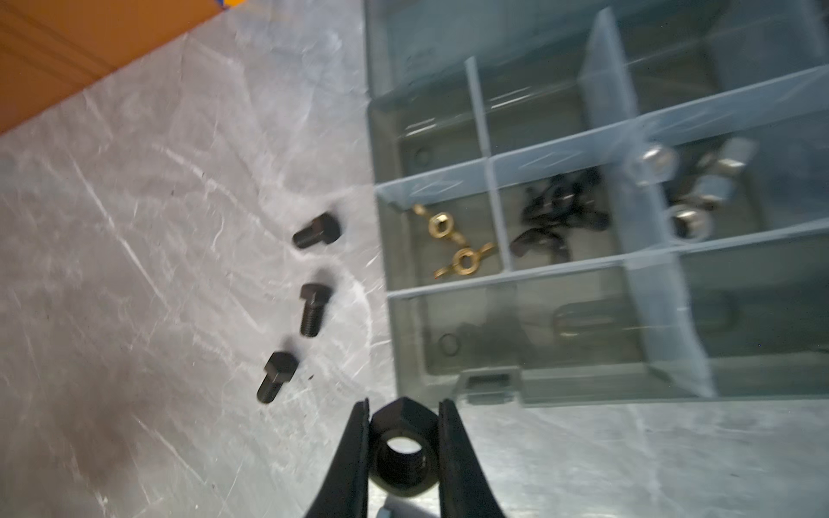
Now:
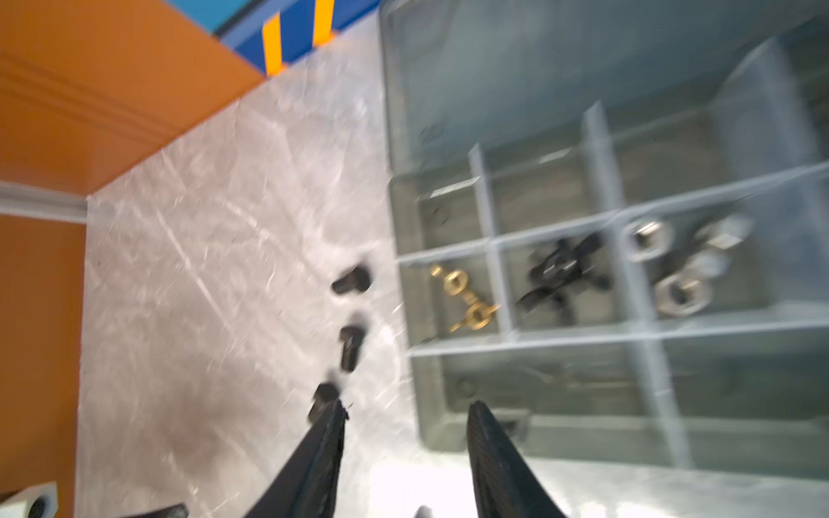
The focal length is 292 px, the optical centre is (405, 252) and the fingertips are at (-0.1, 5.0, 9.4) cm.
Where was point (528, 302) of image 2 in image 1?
[520, 244]
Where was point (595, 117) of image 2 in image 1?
[607, 19]
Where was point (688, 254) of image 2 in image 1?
[692, 181]
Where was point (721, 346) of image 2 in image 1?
[726, 277]
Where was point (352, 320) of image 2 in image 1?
[317, 278]
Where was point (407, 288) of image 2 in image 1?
[387, 231]
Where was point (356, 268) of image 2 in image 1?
[324, 216]
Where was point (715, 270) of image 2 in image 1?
[720, 196]
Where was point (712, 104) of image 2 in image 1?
[711, 34]
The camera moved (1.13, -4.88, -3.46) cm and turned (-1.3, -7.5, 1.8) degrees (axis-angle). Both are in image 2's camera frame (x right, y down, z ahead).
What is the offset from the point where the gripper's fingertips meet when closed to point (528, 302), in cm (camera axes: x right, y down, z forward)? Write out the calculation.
Same point in image 1: (520, 244)
Lens distortion: small
With the camera's turn undone = (520, 244) rotated by (1.3, 7.5, -1.8) degrees = (567, 232)
Disparity in y = 232 - 302 = -70 px
Pixels from centre = 232 - 252 = -20 px
Depth = (focal length * move down - pixels from centre * move ahead) / disparity = (292 * (-4.88) - (-20) * (-3.46)) / (-70) = (-1424.96 - 69.2) / (-70) = -1494.16 / (-70) = 21.3 cm
Right of the camera = (x - centre x) * depth / focal length = (528 - 405) * 21.3 / 292 = 9.0 cm
Down from the camera = (y - centre y) * depth / focal length = (302 - 252) * 21.3 / 292 = 3.6 cm
From the fingertips = (right, down, depth) - fingertips = (9.0, 3.6, 21.3) - (-0.1, 5.0, 9.4) = (9.1, -1.4, 11.9) cm
Between the fingers? no
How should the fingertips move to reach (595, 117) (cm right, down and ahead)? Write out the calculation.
Same point in image 1: (607, 19)
Lens distortion: small
With the camera's turn undone = (607, 19) rotated by (1.3, 7.5, -1.8) degrees = (666, -26)
Disparity in y = -26 - 117 = -143 px
Pixels from centre = -26 - 252 = -278 px
Depth = (focal length * move down - pixels from centre * move ahead) / disparity = (292 * (-4.88) - (-278) * (-3.46)) / (-143) = (-1424.96 - 961.88) / (-143) = -2386.84 / (-143) = 16.7 cm
Right of the camera ~ 11.0 cm
Down from the camera ~ -7.2 cm
From the fingertips = (right, down, depth) - fingertips = (11.0, -7.2, 16.7) - (-0.1, 5.0, 9.4) = (11.1, -12.2, 7.3) cm
Between the fingers? no
